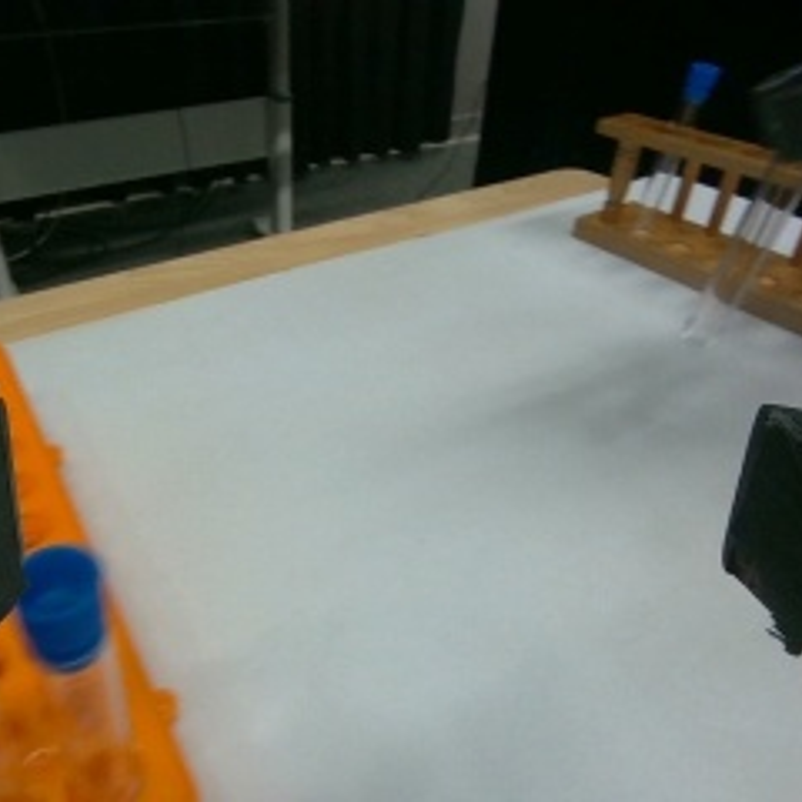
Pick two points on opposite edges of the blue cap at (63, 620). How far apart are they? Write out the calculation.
Real size ≈ 2.2 cm
Edges: (54, 546), (69, 669)
Size in the image = √((69 - 54)² + (669 - 546)²) = 124 px
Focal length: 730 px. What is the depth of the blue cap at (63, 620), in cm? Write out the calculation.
Distance from the camera = focal length × real size / size in the image = 730 × 2.2 / 124 = 13.0 cm
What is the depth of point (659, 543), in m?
0.292
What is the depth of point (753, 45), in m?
1.061
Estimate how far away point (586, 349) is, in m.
0.414
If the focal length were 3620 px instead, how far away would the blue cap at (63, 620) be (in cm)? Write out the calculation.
Distance from the camera = focal length × real size / size in the image = 3620 × 2.2 / 124 = 64.2 cm
